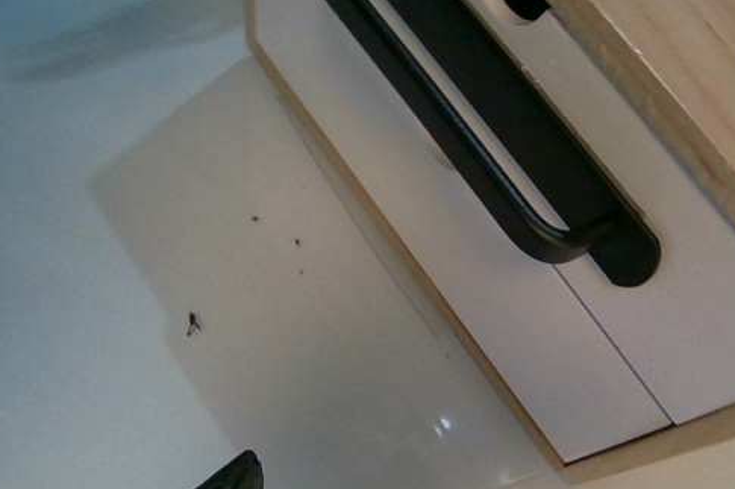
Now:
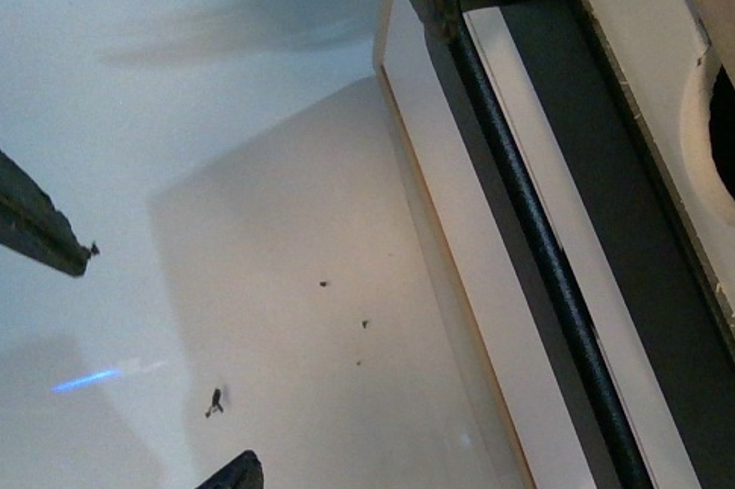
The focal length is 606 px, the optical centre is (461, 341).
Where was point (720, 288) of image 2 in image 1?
[524, 68]
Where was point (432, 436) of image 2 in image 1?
[375, 317]
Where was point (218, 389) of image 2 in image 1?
[192, 312]
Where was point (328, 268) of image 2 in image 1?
[254, 208]
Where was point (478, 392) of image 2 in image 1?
[401, 277]
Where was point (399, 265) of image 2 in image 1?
[311, 195]
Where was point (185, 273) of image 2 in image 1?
[136, 234]
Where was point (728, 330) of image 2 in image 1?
[535, 90]
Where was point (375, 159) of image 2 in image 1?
[268, 119]
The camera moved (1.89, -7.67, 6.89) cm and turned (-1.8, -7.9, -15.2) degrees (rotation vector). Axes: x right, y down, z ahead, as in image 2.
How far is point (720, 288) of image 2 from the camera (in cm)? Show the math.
In image 1: (524, 68)
Lens distortion: small
Corrected for the turn = (524, 68) rotated by (1.8, 7.9, 15.2) degrees = (687, 74)
Disparity in y = 74 − 288 = -214 px
Pixels from centre = 74 − 341 = -267 px
Depth = (focal length × move down − pixels from centre × move ahead) ÷ disparity = (606 × (-7.67) − (-267) × 6.89) ÷ (-214) = (-4648.02 − (-1839.63)) ÷ (-214) = -2808.39 ÷ (-214) = 13.1 cm
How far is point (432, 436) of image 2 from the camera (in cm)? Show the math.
In image 1: (375, 317)
Lens distortion: small
Corrected for the turn = (375, 317) rotated by (1.8, 7.9, 15.2) degrees = (470, 288)
Disparity in y = 288 − 436 = -148 px
Pixels from centre = 288 − 341 = -53 px
Depth = (focal length × move down − pixels from centre × move ahead) ÷ disparity = (606 × (-7.67) − (-53) × 6.89) ÷ (-148) = (-4648.02 − (-365.17)) ÷ (-148) = -4282.85 ÷ (-148) = 28.9 cm
